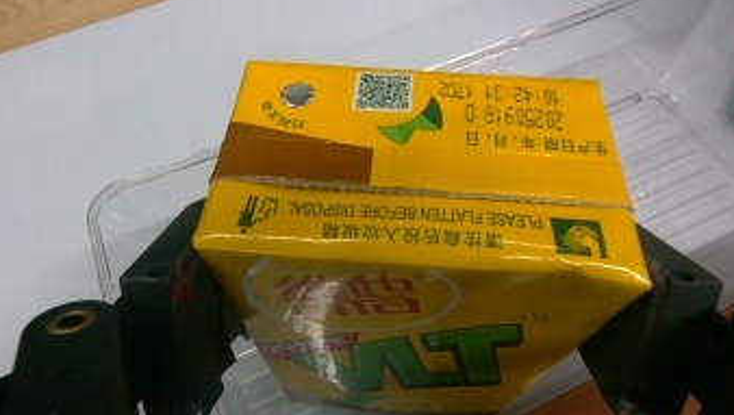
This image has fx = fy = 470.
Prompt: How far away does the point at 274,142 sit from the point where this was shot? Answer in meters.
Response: The point at 274,142 sits about 0.070 meters away.

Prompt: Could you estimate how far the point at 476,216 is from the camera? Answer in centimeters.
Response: 6.5 centimeters.

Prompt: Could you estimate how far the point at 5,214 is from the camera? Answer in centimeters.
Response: 22.7 centimeters or so.

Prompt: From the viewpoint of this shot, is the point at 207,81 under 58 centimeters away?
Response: yes

